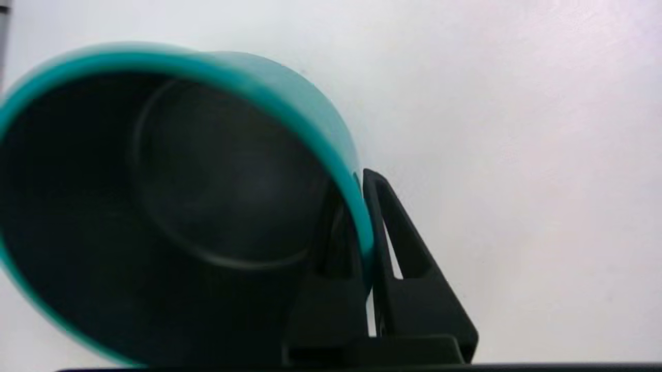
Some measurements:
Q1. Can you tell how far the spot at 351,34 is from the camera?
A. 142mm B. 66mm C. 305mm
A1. A

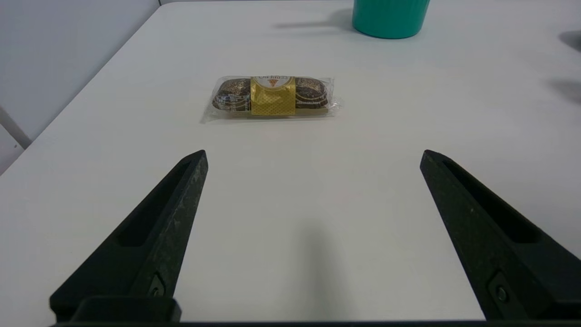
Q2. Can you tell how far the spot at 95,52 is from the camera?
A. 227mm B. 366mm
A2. B

